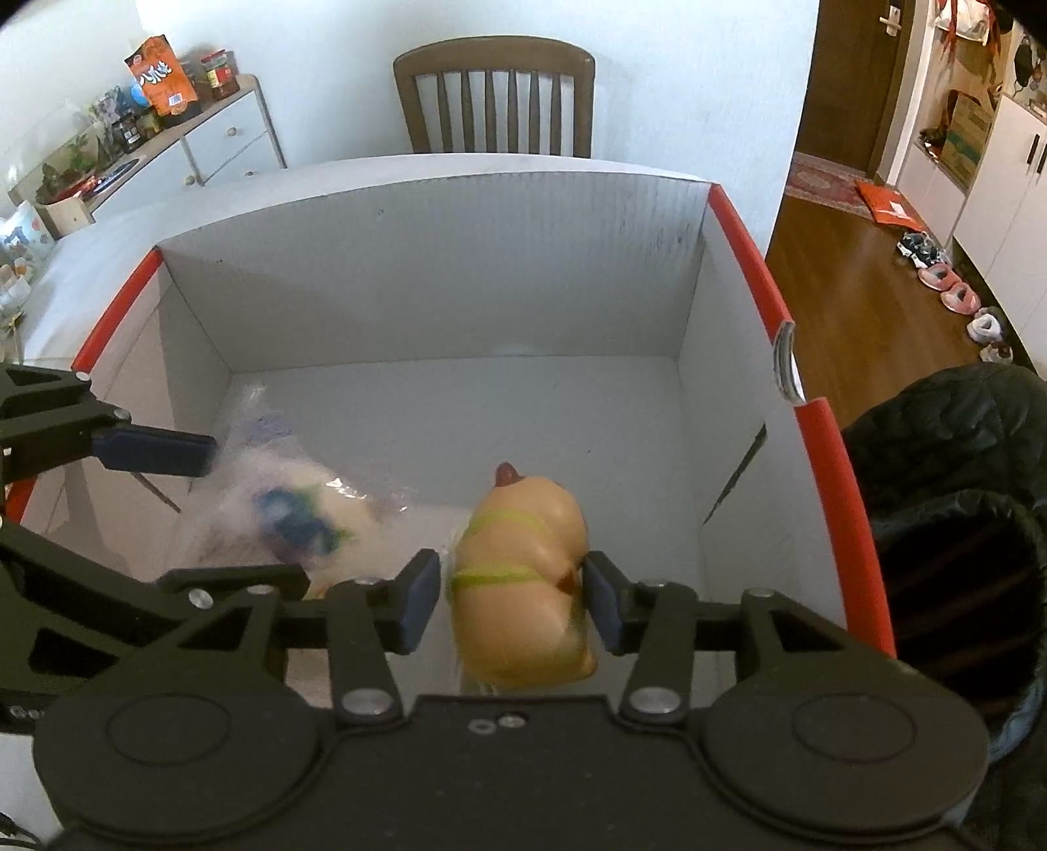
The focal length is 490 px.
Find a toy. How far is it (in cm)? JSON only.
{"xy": [517, 613], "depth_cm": 11.8}
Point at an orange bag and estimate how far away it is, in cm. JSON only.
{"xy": [176, 93], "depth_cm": 70.0}
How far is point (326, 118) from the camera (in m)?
0.97
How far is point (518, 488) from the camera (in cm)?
14.9
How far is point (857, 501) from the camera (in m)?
0.09
